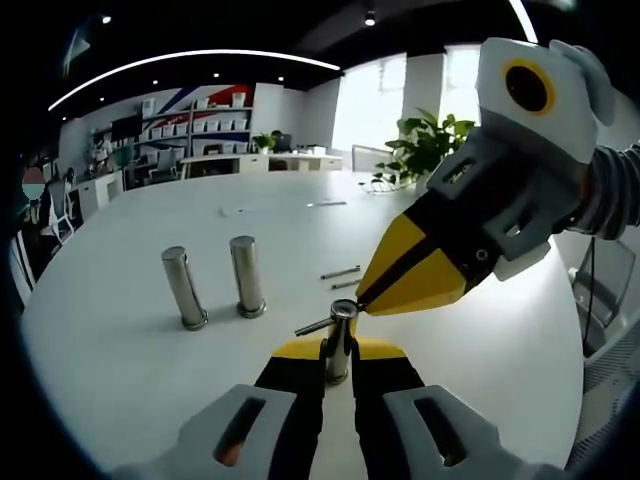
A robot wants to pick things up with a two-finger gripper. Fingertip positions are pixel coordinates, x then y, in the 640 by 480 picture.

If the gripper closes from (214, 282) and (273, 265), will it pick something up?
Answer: Yes

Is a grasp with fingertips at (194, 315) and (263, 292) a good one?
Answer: No

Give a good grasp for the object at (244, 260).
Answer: [[220, 279], [272, 273]]

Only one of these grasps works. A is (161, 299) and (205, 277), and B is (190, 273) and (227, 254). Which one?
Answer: A

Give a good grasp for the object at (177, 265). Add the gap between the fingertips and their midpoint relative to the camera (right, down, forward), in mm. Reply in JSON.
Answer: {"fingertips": [[159, 296], [207, 279]], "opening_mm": 42, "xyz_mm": [-111, 32, 127]}

